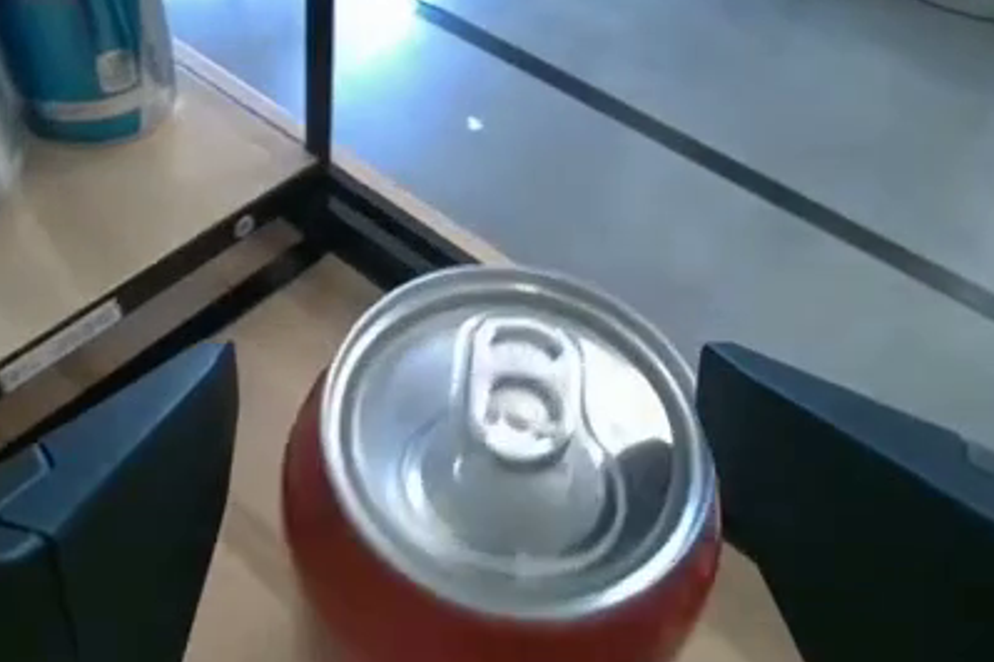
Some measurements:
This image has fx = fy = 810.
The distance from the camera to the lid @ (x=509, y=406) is 11 cm.
